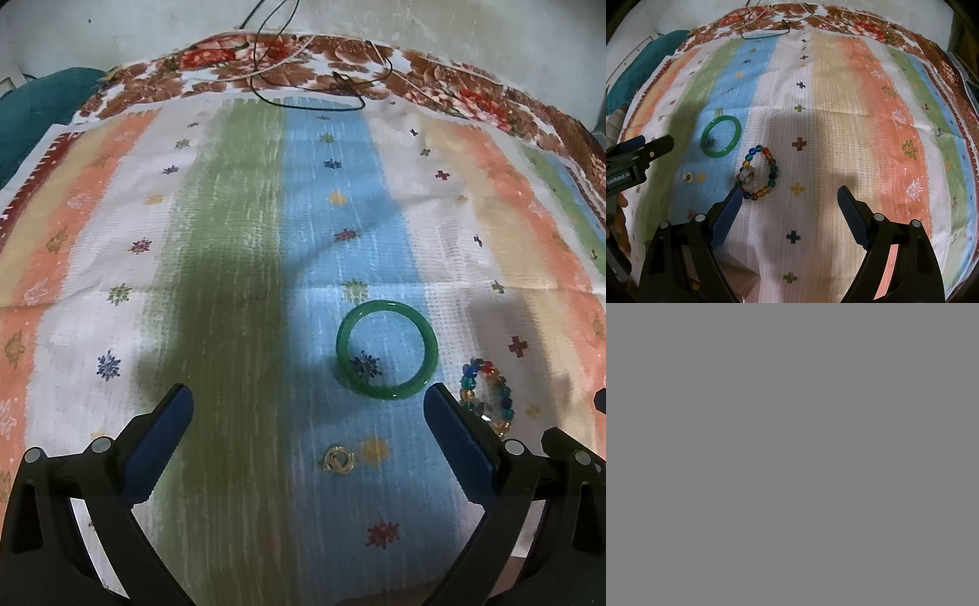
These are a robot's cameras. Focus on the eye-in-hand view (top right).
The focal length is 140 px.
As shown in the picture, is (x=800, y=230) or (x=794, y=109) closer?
(x=800, y=230)

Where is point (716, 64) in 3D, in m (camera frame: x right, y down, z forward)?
(-0.212, -0.244, 0.303)

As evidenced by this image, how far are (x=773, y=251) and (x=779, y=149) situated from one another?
0.130 meters

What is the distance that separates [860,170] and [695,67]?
514 mm

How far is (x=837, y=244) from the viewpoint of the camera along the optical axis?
13.4 cm

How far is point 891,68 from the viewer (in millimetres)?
285

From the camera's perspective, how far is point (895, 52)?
333 millimetres

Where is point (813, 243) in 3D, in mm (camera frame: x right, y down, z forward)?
(24, 102, 137)

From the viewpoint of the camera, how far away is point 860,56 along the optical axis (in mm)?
297

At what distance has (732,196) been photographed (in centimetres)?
9.7

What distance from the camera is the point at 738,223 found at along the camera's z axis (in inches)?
5.91

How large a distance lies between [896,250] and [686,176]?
32.8 cm

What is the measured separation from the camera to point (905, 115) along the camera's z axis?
0.210m

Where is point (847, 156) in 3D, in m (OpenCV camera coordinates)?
(0.072, 0.005, 0.180)

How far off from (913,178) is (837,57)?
0.316 m

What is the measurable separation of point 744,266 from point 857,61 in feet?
1.505

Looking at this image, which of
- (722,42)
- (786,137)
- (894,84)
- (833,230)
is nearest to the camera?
(833,230)

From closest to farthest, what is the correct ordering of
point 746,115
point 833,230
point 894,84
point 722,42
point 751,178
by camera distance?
point 833,230 < point 751,178 < point 746,115 < point 894,84 < point 722,42

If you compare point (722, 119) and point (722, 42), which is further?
point (722, 42)

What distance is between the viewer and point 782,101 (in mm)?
221

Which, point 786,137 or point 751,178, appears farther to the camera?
point 786,137

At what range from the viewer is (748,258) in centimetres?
13.2

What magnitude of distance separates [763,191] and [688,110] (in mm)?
241
